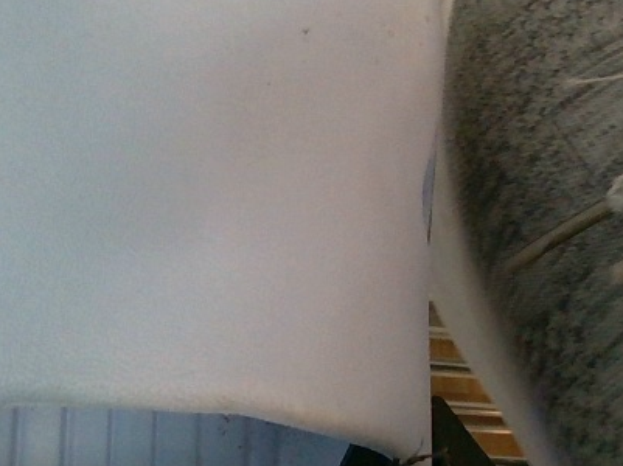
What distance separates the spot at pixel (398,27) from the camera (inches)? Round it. 4 inches.
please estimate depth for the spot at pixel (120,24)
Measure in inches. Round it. 4 inches.
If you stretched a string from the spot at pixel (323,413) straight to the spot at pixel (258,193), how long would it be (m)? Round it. 0.03 meters.
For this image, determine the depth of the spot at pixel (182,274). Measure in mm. 77 millimeters.
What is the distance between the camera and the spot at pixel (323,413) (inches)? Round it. 3 inches.
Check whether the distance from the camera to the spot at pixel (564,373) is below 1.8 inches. No.
